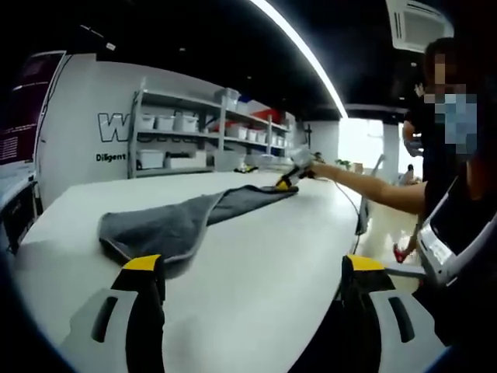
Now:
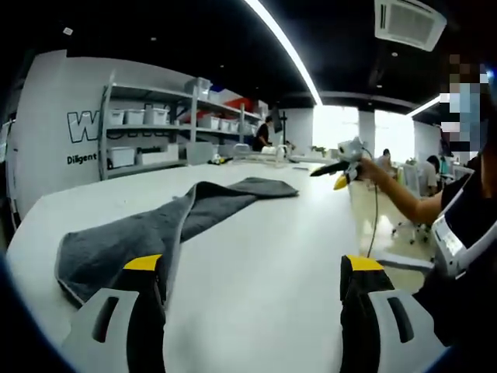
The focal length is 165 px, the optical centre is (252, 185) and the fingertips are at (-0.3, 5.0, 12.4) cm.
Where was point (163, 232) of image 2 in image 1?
[192, 217]
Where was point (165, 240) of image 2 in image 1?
[195, 221]
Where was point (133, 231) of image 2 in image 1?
[165, 216]
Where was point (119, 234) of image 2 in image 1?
[152, 216]
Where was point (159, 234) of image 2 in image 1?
[189, 218]
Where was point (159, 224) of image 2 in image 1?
[189, 211]
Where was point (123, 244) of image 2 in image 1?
[156, 223]
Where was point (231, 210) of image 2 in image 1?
[251, 206]
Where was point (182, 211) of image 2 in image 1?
[210, 204]
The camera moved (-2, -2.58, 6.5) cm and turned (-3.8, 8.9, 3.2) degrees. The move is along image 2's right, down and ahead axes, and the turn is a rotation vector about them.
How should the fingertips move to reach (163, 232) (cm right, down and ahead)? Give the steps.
Match in image 1: (192, 217)
Lens distortion: too large to triangulate
Depth by eye ≈ 24.1 cm
Right of the camera ≈ -14.9 cm
Down from the camera ≈ 7.9 cm
From the fingertips = (right, down, depth) - fingertips = (-14.9, 7.9, 24.1) - (-0.3, 5.0, 12.4) = (-14.6, 2.9, 11.7) cm
Between the fingers? no
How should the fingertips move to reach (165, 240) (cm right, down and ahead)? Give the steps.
Match in image 1: (195, 221)
Lens distortion: too large to triangulate
Depth by eye ≈ 22.3 cm
Right of the camera ≈ -13.5 cm
Down from the camera ≈ 8.5 cm
From the fingertips = (right, down, depth) - fingertips = (-13.5, 8.5, 22.3) - (-0.3, 5.0, 12.4) = (-13.2, 3.5, 9.9) cm
Between the fingers? no
